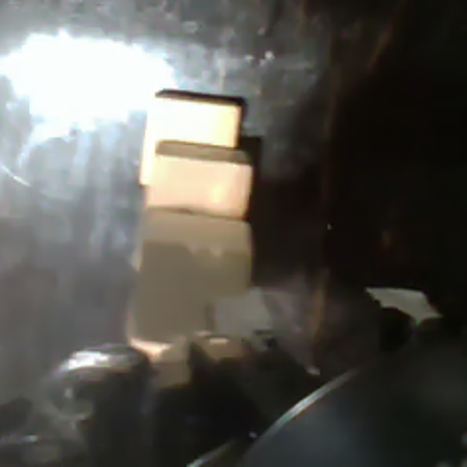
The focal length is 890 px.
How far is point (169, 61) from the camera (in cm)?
33.6
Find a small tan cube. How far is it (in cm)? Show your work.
Pixel: (189, 116)
Edges: (146, 135), (225, 146)
Size in the image = sqrt((225 - 146)^2 + (146 - 135)^2) = 80 px
Physical size: about 3.1 cm
Depth = focal length * physical size / size in the image = 890 * 3.1 / 80 = 34.5 cm
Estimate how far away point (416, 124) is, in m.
0.33
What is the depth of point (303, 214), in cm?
33.8
